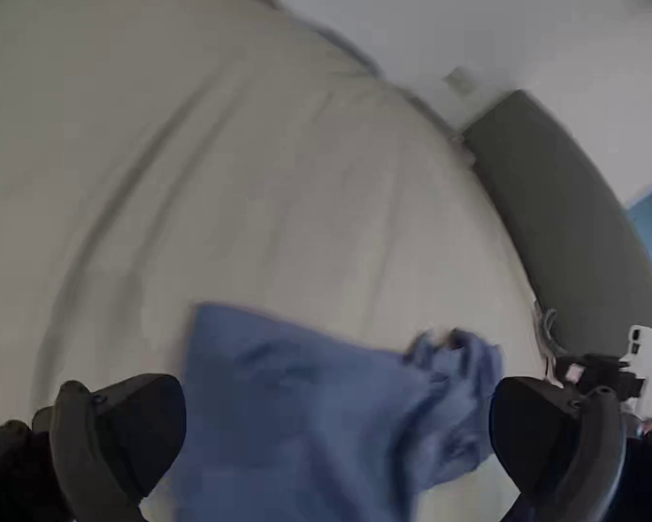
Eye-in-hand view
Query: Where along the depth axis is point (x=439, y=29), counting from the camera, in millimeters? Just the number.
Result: 808
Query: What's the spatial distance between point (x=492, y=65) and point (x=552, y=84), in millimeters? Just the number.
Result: 439
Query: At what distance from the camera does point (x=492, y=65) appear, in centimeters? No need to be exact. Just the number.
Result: 92
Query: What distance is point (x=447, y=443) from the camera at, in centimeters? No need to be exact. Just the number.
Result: 22
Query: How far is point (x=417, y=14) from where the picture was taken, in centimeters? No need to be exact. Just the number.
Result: 76
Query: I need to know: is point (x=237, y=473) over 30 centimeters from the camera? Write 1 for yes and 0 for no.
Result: 0
